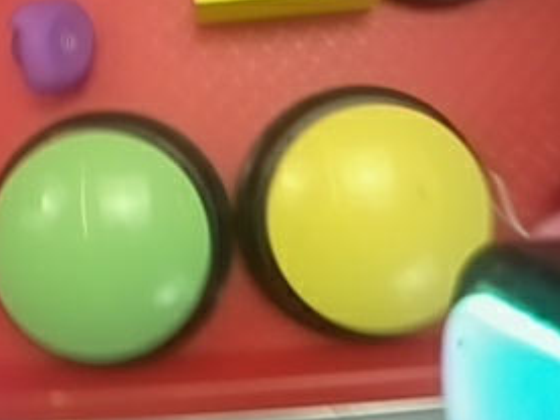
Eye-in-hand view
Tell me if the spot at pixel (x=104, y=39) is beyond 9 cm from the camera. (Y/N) Y
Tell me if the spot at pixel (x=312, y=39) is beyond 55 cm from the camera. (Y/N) N
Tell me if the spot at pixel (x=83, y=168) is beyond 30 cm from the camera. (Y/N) N
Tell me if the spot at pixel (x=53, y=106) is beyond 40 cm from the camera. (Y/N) N
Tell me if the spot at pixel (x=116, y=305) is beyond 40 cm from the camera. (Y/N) N
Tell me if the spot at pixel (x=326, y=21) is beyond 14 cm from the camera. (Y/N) Y
